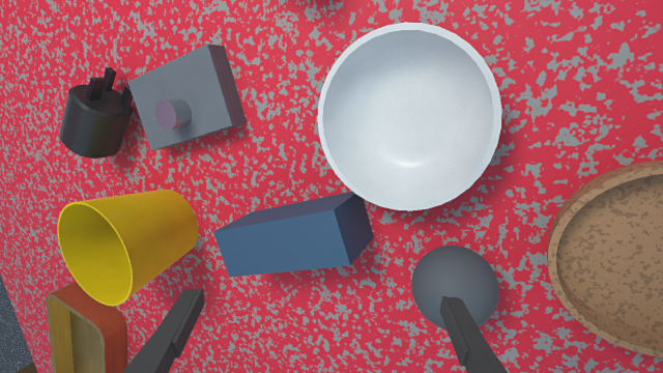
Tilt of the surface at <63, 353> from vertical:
0°
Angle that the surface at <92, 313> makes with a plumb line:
1°
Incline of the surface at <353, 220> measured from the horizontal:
90°
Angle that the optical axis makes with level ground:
60°
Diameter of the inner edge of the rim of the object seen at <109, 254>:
7 cm
